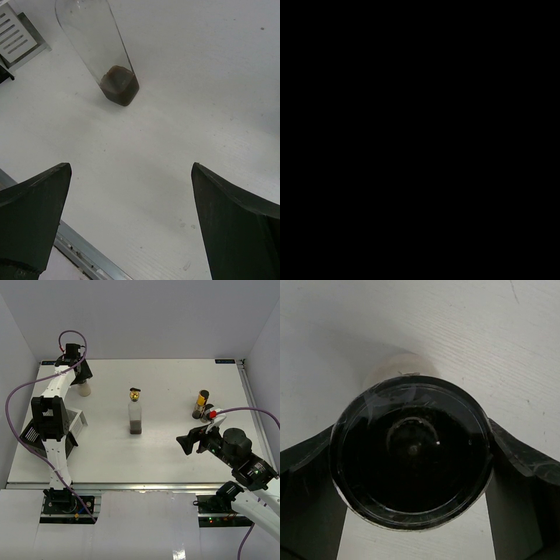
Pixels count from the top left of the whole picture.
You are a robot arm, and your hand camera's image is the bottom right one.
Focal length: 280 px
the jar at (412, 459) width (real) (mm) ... 61
